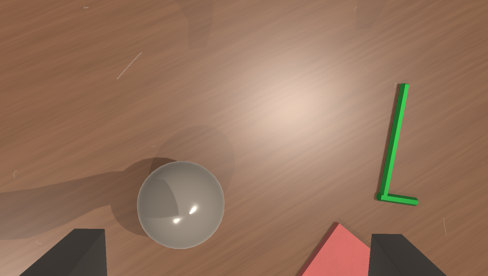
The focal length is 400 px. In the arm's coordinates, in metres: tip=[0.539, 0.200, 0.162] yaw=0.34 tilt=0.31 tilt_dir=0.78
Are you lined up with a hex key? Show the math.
Hex key: pixel (392, 153)
Where the gripper would land: (188, 190)
Offset right in the picture: about 0.137 m
Offset up in the picture: about 0.011 m
Picture right, in the arm's axes = (cos(yaw), sin(yaw)) = (cos(0.34), sin(0.34)) = (0.943, 0.333)
Picture up, in the arm's axes = (-sin(yaw), cos(yaw)) = (-0.333, 0.943)
Move = offset right * picture right + offset up * picture up = 0.137 * (0.943, 0.333) + 0.011 * (-0.333, 0.943) = (0.126, 0.056) m
New position = tip + move = (0.539, 0.200) + (0.126, 0.056) = (0.665, 0.256) m
Length of the move = sqrt(0.126^2 + 0.056^2) = 0.138 m
Lined up (within 0.02 m)? 0.138 >= 0.02, so no
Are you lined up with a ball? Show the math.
Ball: pixel (180, 204)
Where the gripper would land: (188, 190)
Offset right in the picture: about -0.003 m
Offset up in the picture: about -0.006 m
Picture right, in the arm's axes = (cos(yaw), sin(yaw)) = (cos(0.34), sin(0.34)) = (0.943, 0.333)
Picture up, in the arm's axes = (-sin(yaw), cos(yaw)) = (-0.333, 0.943)
Move = offset right * picture right + offset up * picture up = -0.003 * (0.943, 0.333) + (-0.006) * (-0.333, 0.943) = (-0.001, -0.007) m
New position = tip + move = (0.539, 0.200) + (-0.001, -0.007) = (0.538, 0.193) m
Length of the move = sqrt((-0.001)^2 + (-0.007)^2) = 0.007 m
Lined up (within 0.02 m)? 0.007 < 0.02, so yes
